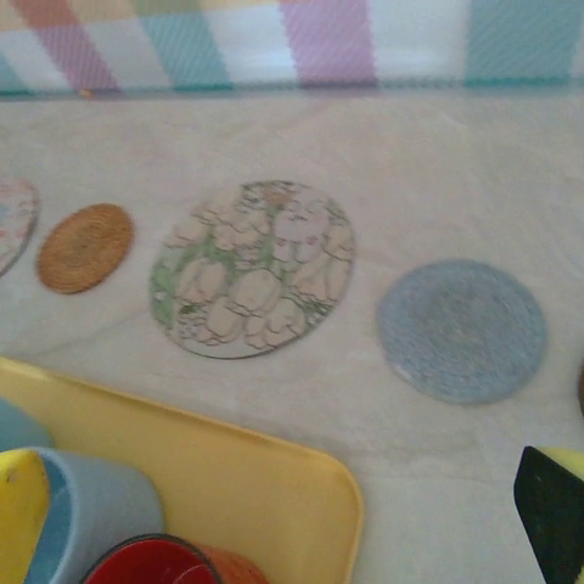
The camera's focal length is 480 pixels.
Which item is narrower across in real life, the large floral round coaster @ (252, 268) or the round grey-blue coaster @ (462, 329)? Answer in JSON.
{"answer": "round grey-blue coaster"}
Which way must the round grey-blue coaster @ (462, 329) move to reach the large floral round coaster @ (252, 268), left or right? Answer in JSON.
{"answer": "left"}
